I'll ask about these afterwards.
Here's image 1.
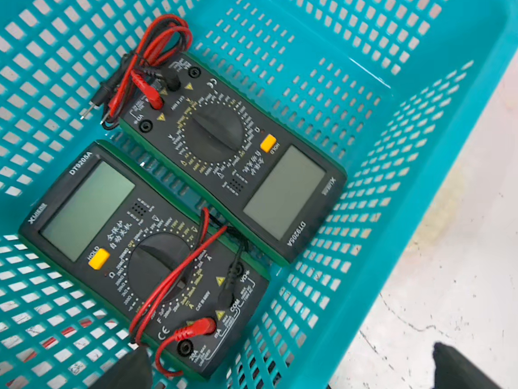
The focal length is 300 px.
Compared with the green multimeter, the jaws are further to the right in the image.
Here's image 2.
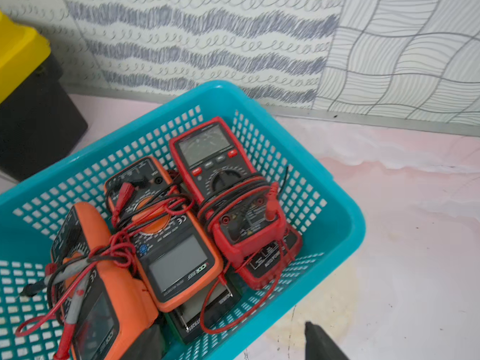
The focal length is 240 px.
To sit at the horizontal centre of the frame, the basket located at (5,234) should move right.
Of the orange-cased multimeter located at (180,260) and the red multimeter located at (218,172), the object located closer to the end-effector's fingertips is the orange-cased multimeter.
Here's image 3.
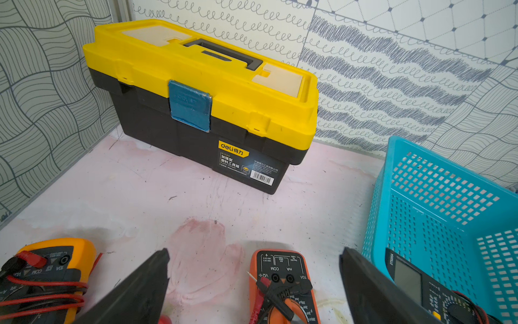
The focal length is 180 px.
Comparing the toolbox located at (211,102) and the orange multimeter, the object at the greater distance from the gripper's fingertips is the toolbox.
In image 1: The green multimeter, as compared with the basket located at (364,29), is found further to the left in the image.
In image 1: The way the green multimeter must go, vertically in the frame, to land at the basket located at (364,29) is up.
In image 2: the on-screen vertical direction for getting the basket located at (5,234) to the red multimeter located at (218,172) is up
